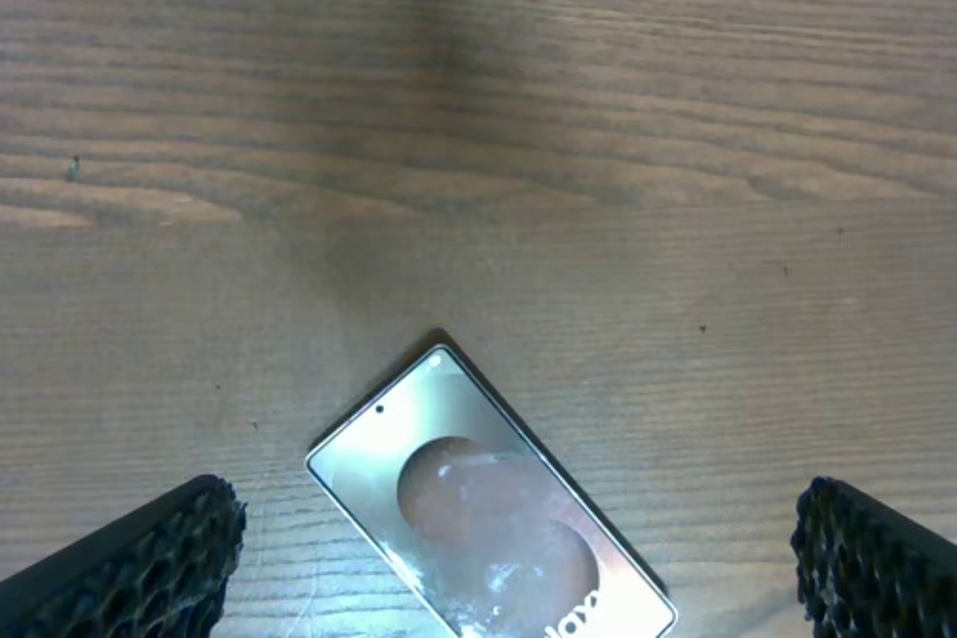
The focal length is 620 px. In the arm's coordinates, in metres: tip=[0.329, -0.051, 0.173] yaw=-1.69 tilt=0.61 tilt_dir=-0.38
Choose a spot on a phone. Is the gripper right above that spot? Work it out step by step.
Phone: at (435, 469)
Where the gripper would land: (448, 428)
Gap right in the picture ≈ -0.005 m
Gap up in the picture ≈ -0.018 m
Picture right, in the arm's axes = (cos(yaw), sin(yaw)) = (cos(-1.69), sin(-1.69)) = (-0.119, -0.993)
Picture up, in the arm's axes = (-sin(yaw), cos(yaw)) = (0.993, -0.119)
Move = gap right × picture right + gap up × picture up = -0.005 × (-0.119, -0.993) + (-0.018) × (0.993, -0.119) = (-0.017, 0.007) m
Target = tip + move = (0.329, -0.051) + (-0.017, 0.007) = (0.312, -0.044) m
Length of the move = √((-0.017)² + 0.007²) = 0.018 m
Lined up (within 0.02 m)? 0.018 < 0.02, so yes
